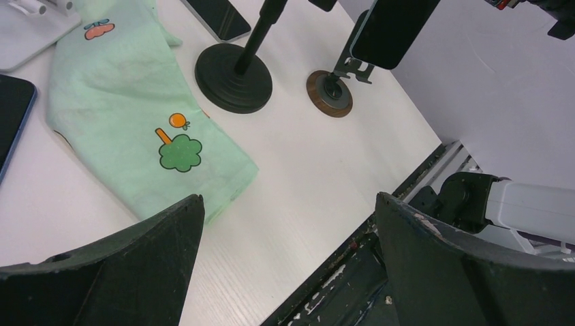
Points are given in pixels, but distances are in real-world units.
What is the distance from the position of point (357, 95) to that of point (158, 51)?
0.362 metres

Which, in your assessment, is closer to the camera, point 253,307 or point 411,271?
point 411,271

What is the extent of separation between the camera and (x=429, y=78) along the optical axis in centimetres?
66.0

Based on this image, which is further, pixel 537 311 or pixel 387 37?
pixel 387 37

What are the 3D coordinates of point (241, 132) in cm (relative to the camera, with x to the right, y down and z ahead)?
(-6.2, -4.1, 39.9)

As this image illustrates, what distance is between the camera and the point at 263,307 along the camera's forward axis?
323 millimetres

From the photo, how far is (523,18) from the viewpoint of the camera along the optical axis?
0.508 meters

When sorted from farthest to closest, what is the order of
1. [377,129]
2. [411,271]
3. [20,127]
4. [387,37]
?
[377,129] → [387,37] → [20,127] → [411,271]

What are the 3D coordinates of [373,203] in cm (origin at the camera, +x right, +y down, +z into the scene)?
(13.6, 6.4, 46.4)

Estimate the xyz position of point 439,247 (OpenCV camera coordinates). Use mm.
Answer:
(44, 24, 83)

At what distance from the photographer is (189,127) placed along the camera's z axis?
359 mm

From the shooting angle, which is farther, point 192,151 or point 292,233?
point 292,233

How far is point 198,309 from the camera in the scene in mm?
293

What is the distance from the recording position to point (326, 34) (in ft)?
1.931

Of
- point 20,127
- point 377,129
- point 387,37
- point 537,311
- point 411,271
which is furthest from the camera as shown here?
point 377,129

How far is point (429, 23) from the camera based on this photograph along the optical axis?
0.613m

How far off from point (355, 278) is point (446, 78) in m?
0.492

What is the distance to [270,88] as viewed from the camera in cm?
44.3

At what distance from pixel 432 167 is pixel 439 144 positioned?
8.1 cm

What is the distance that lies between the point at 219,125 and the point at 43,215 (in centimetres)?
20.3

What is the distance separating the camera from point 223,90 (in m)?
0.395

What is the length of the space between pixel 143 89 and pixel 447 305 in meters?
0.344

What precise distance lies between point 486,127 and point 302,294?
1.790ft
